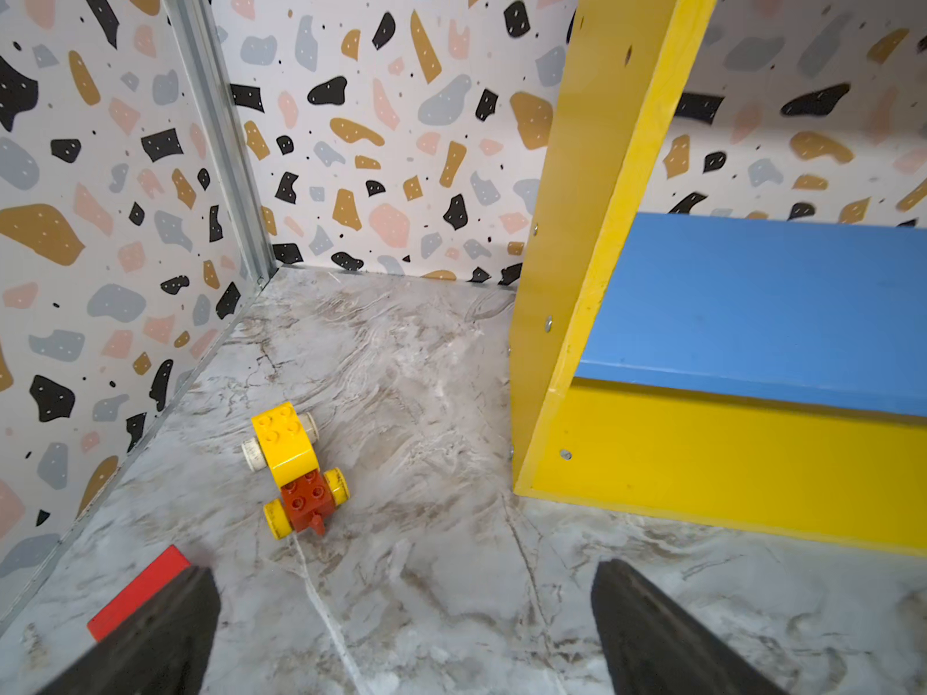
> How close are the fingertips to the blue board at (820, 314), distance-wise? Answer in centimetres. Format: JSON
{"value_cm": 31.3}
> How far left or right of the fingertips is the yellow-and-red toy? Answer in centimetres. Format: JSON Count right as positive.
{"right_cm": -8.9}
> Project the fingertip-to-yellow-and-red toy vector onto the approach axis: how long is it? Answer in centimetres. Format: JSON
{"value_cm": 15.6}
